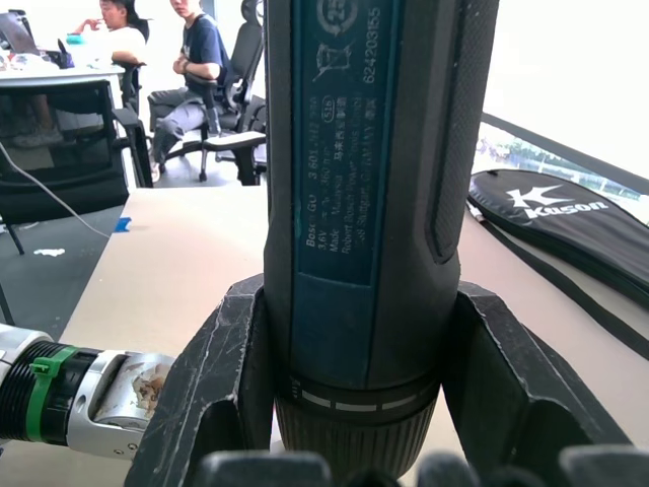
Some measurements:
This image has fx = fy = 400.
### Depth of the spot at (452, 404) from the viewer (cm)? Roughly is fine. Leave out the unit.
8

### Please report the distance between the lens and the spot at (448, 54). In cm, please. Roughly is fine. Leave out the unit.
6

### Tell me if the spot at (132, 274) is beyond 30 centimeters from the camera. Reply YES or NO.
YES

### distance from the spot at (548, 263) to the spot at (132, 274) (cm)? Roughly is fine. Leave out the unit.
52

